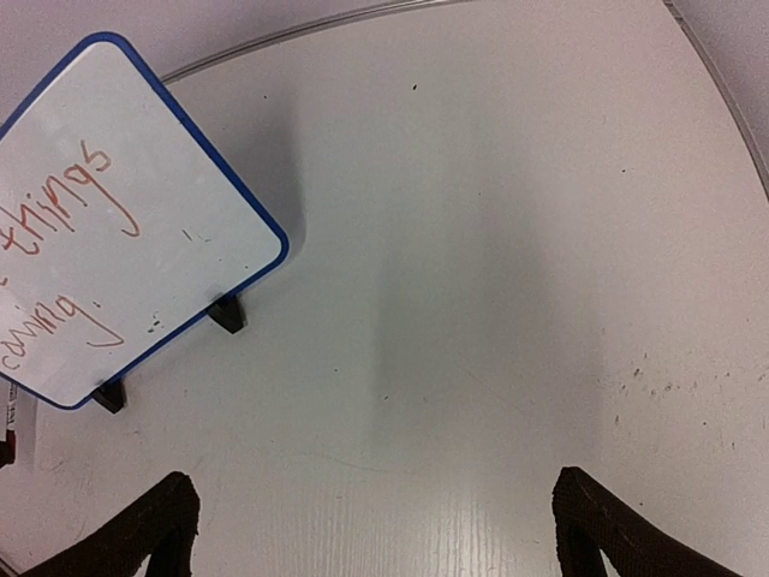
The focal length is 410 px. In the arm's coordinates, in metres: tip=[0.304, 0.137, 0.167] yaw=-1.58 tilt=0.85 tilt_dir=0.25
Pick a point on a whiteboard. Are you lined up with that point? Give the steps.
Whiteboard: at (132, 227)
Going straight down, the gripper lands at: (453, 459)
Gap right in the picture ≈ -0.188 m
Gap up in the picture ≈ 0.141 m
Picture right, in the arm's axes = (cos(yaw), sin(yaw)) = (cos(-1.58), sin(-1.58)) = (-0.009, -1.000)
Picture up, in the arm's axes = (-sin(yaw), cos(yaw)) = (1.000, -0.009)
Move = gap right * picture right + gap up * picture up = -0.188 * (-0.009, -1.000) + 0.141 * (1.000, -0.009) = (0.143, 0.187) m
Target = tip + move = (0.304, 0.137) + (0.143, 0.187) = (0.447, 0.324) m
Distance to move = sqrt(0.143^2 + 0.187^2) = 0.235 m
Lined up (within 0.02 m)? 0.235 >= 0.02, so no
